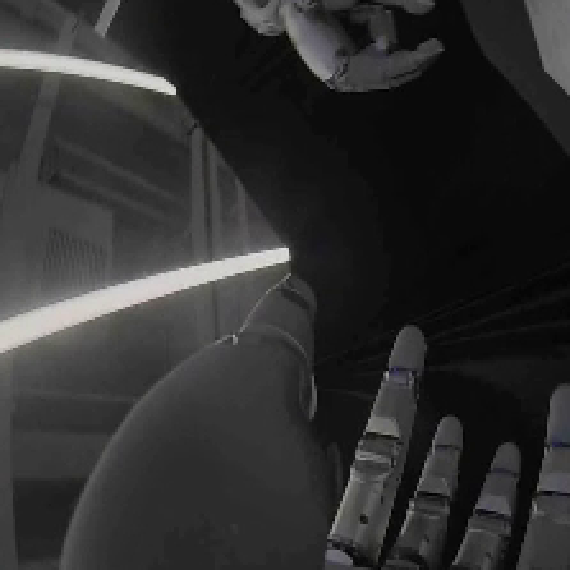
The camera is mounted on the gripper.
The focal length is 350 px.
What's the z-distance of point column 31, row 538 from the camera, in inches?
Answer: ~58.6 inches
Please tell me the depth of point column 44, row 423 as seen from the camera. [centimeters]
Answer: ~178.5 centimeters
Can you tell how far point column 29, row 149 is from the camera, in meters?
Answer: ~2.350 meters
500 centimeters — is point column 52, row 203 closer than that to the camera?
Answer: Yes
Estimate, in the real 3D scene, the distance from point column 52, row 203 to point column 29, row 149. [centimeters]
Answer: ~42.6 centimeters
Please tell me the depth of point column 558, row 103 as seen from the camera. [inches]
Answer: ~12.3 inches
